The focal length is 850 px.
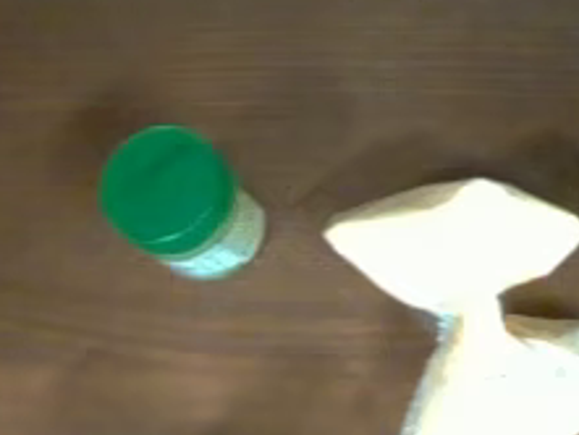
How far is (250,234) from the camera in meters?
0.51

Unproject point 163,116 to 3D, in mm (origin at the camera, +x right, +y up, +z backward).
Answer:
(-79, 66, -578)

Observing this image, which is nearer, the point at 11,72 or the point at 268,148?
the point at 268,148

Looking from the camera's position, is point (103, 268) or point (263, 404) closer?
point (263, 404)

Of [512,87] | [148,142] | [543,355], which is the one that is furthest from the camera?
[512,87]

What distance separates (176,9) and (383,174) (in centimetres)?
19.4

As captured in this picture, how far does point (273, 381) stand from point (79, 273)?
14.7 cm

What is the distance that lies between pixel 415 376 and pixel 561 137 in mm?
167

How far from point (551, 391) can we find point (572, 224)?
9.1 cm

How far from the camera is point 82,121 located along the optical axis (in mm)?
594

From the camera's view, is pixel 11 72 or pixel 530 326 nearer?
pixel 530 326

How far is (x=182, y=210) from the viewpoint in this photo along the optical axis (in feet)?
1.49

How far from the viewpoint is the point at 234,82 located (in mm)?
571

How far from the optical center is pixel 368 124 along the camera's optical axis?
0.54 m

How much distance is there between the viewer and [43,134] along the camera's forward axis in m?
0.60

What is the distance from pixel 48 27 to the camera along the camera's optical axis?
627mm

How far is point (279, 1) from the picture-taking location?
58.2 cm

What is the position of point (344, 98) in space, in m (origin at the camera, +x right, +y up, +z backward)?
(0.036, 0.076, -0.545)

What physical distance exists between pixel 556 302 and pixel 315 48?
0.749ft

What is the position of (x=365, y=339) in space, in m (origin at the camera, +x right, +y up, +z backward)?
(0.045, -0.070, -0.491)

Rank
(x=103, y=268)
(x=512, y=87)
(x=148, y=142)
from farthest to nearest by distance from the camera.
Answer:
(x=103, y=268), (x=512, y=87), (x=148, y=142)

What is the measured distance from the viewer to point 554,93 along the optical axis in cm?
50.6

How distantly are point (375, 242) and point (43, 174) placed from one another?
0.25m
